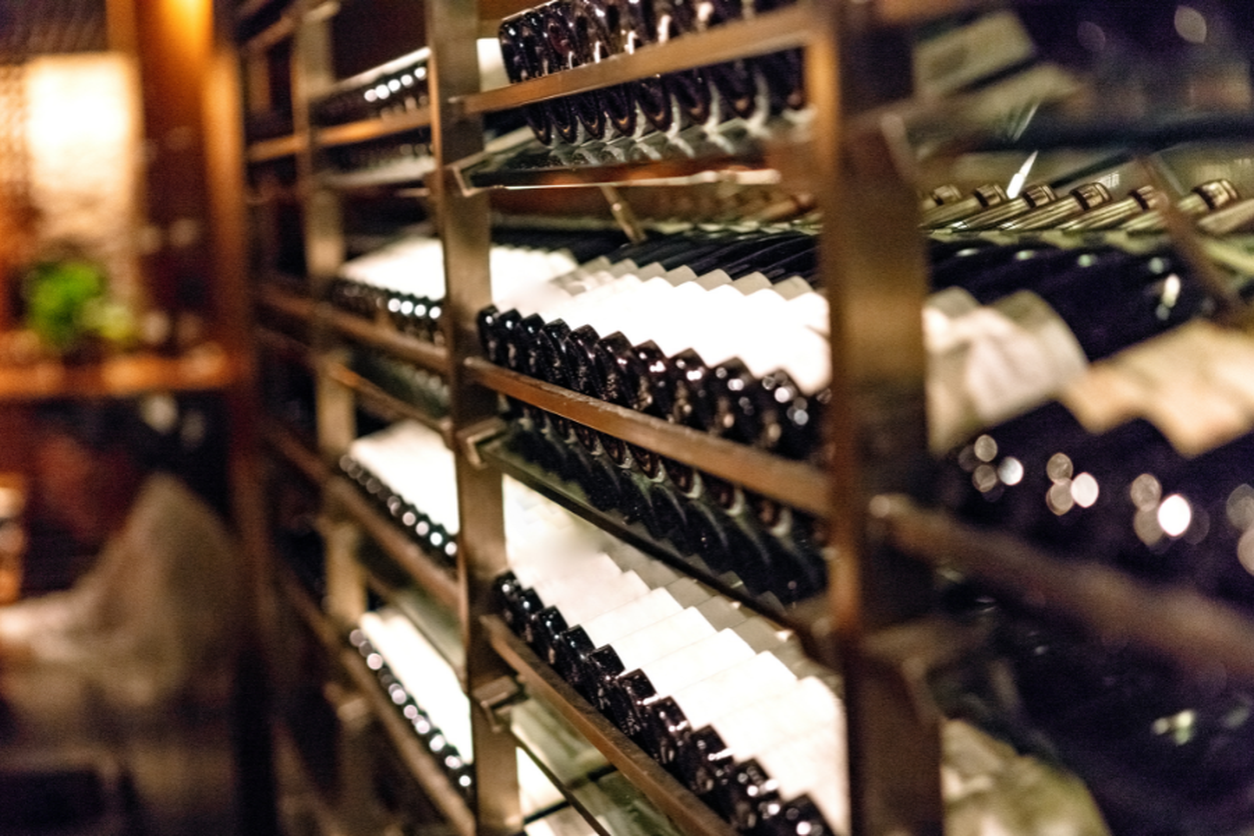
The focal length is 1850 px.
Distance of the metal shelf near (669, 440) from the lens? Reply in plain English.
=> Somewhere near 3.37 metres.
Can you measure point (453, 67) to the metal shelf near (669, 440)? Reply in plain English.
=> They're about 1.50 metres apart.
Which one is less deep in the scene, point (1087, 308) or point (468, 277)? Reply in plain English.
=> The closer one is point (1087, 308).
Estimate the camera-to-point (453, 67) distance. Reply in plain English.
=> It's roughly 4.47 metres from the lens.
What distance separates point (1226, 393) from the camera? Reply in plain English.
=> Roughly 2.64 metres from the viewpoint.
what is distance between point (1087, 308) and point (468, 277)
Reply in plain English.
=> The distance is about 1.89 metres.
